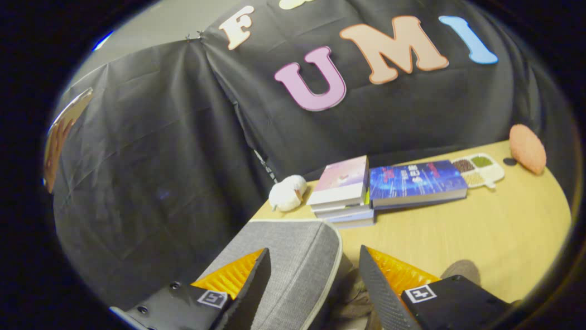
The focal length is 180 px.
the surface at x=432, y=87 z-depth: 0.48 metres
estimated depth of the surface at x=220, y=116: 0.94 metres
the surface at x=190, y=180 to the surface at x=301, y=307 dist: 0.80 metres
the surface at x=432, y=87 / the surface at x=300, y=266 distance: 0.75 metres
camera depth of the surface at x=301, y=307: 0.16 metres
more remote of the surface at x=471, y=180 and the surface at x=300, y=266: the surface at x=471, y=180
